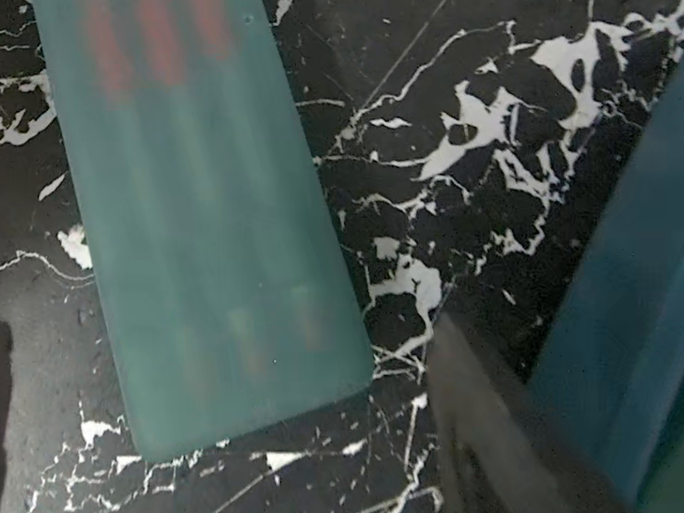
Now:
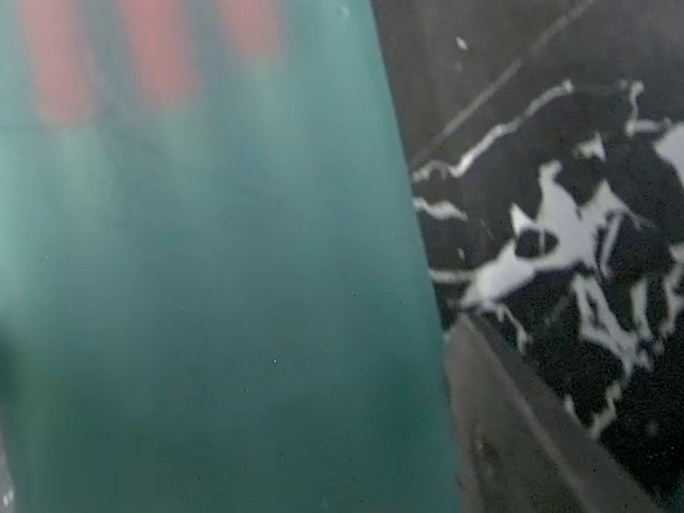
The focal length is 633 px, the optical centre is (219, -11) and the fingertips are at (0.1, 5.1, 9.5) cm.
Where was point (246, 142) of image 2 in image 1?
[214, 94]
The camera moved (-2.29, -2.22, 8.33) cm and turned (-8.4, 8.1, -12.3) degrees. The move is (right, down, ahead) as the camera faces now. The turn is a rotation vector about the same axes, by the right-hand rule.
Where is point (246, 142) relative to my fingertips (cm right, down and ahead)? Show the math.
Same point in image 1: (214, 94)
Lens distortion: small
Without the rotation = (214, 94) rotated by (8.4, -8.1, 12.3) degrees = (113, -12)
Disparity in y = -12 − 142 = -154 px
Pixels from centre = -12 − (-11) = -1 px
Depth = (focal length × move down − pixels from centre × move ahead) / disparity = (633 × (-2.22) − (-1) × 8.33) / (-154) = (-1405.26 − (-8.33)) / (-154) = -1396.93 / (-154) = 9.1 cm
Right of the camera ≈ 0.4 cm
Down from the camera ≈ 2.0 cm
From the fingertips = (right, down, depth) − fingertips = (0.4, 2.0, 9.1) − (0.1, 5.1, 9.5) = (0.3, -3.1, -0.4) cm
Would the fingertips close on that exact spot? no
